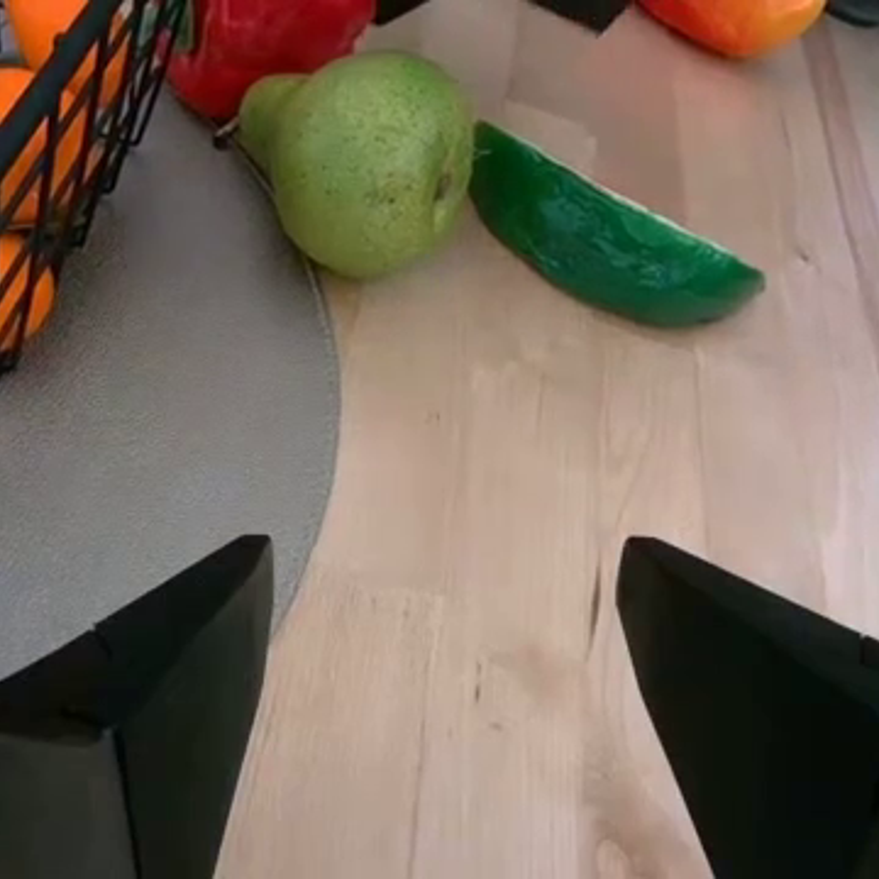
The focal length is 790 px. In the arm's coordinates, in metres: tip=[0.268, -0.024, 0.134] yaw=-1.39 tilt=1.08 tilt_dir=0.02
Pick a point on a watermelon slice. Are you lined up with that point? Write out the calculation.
Watermelon slice: at (606, 233)
Where the gripper would land if lowered vertically: (264, 835)
Error right in the image ≈ 0.106 m
Error up in the image ≈ 0.214 m
Image right, in the arm's axes = (cos(yaw), sin(yaw)) = (cos(-1.39), sin(-1.39)) = (0.180, -0.984)
Image up, in the arm's axes = (-sin(yaw), cos(yaw)) = (0.984, 0.180)
Move = error right * image right + error up * image up = 0.106 * (0.180, -0.984) + 0.214 * (0.984, 0.180) = (0.230, -0.066) m
New position = tip + move = (0.268, -0.024) + (0.230, -0.066) = (0.498, -0.090) m
Distance to move = sqrt(0.230^2 + (-0.066)^2) = 0.239 m
Lined up (within 0.02 m)? 0.239 >= 0.02, so no
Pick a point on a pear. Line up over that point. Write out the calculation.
Pear: at (362, 159)
Where the gripper would land if lowered vertically: (264, 835)
Error right in the image ≈ -0.001 m
Error up in the image ≈ 0.183 m
Image right, in the arm's axes = (cos(yaw), sin(yaw)) = (cos(-1.39), sin(-1.39)) = (0.180, -0.984)
Image up, in the arm's axes = (-sin(yaw), cos(yaw)) = (0.984, 0.180)
Move = error right * image right + error up * image up = -0.001 * (0.180, -0.984) + 0.183 * (0.984, 0.180) = (0.180, 0.034) m
New position = tip + move = (0.268, -0.024) + (0.180, 0.034) = (0.448, 0.010) m
Distance to move = sqrt(0.180^2 + 0.034^2) = 0.183 m
Lined up before moving (within 0.02 m)? 0.183 >= 0.02, so no
